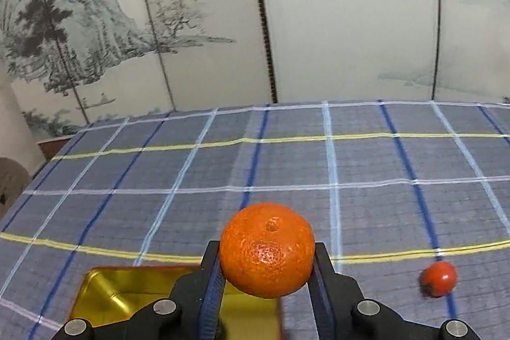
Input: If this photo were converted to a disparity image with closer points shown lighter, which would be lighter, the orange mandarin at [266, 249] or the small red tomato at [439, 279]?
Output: The orange mandarin
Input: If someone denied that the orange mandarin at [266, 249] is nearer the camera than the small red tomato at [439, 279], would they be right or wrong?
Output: Wrong
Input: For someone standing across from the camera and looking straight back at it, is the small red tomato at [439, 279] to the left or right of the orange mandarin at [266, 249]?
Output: Left
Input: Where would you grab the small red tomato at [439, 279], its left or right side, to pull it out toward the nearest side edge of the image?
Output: Right
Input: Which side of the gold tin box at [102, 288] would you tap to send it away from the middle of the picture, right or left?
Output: Right
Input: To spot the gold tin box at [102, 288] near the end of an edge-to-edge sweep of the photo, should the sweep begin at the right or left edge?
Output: Right
